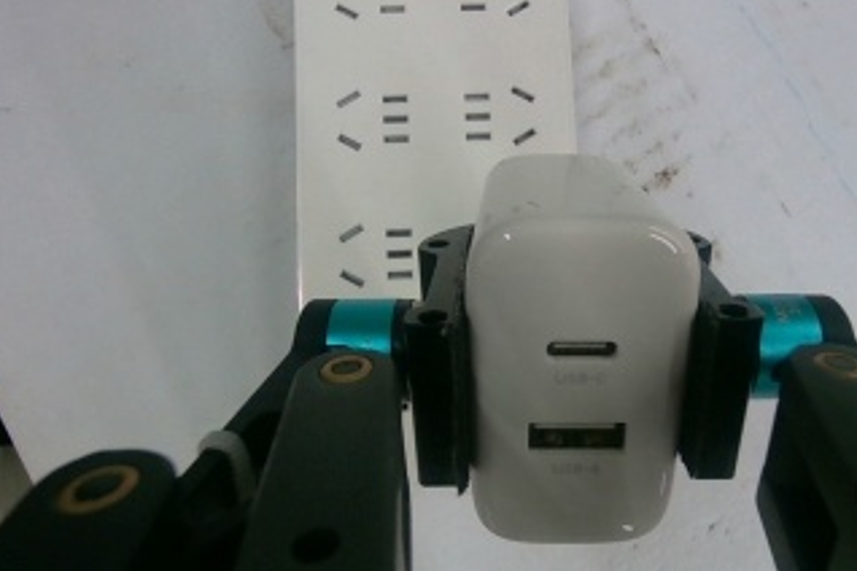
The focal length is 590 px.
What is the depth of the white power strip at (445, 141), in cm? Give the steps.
Actual span ≈ 8.5 cm
Edges: (296, 144), (574, 140)
Apparent span = √((574 − 296)² + (144 − 140)²) = 278 px
Distance from the camera = focal length × actual span ÷ apparent span = 590 × 8.5 ÷ 278 = 18.0 cm
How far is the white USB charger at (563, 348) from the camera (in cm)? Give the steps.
Actual span ≈ 3.1 cm
Edges: (472, 348), (688, 348)
Apparent span = 688 − 472 = 216 px
Distance from the camera = focal length × actual span ÷ apparent span = 590 × 3.1 ÷ 216 = 8.5 cm
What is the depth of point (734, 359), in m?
0.082
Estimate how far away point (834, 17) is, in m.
0.222
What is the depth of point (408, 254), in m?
0.178
